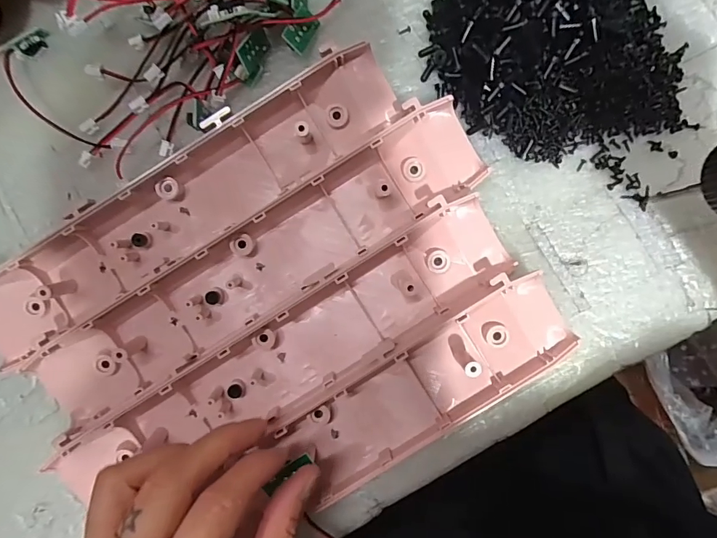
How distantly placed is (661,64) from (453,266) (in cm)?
16.2

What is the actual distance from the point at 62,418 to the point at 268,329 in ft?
0.475

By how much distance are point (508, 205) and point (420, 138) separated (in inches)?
2.49

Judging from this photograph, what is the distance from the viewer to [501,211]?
252 mm

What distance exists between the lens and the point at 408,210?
254 millimetres

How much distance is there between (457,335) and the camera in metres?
0.242

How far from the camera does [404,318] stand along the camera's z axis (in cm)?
24.9

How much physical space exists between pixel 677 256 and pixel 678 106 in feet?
0.276

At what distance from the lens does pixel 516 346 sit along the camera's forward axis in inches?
9.28

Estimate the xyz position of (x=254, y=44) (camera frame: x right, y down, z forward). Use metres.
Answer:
(-0.060, -0.131, 0.266)

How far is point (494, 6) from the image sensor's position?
240 millimetres

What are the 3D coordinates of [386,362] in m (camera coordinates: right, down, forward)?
(0.015, 0.048, 0.223)

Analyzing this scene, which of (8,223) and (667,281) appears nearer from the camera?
(667,281)

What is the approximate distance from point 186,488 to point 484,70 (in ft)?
0.818

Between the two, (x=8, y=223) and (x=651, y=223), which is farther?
(x=8, y=223)

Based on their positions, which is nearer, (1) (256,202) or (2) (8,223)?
(1) (256,202)

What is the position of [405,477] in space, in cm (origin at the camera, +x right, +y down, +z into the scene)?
(2.7, 11.8, 24.0)

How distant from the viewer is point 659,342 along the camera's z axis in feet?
0.773

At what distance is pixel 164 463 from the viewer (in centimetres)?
17.6

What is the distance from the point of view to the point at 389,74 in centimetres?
26.6

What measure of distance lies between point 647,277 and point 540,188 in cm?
7.6
